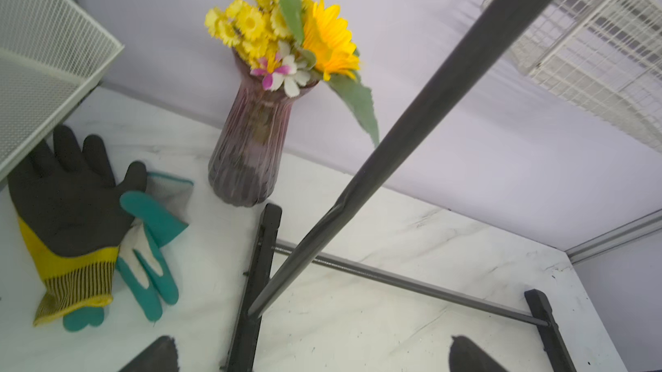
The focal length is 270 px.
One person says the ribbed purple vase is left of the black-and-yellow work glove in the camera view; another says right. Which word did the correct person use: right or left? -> Right.
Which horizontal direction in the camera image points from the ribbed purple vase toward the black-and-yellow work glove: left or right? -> Left.
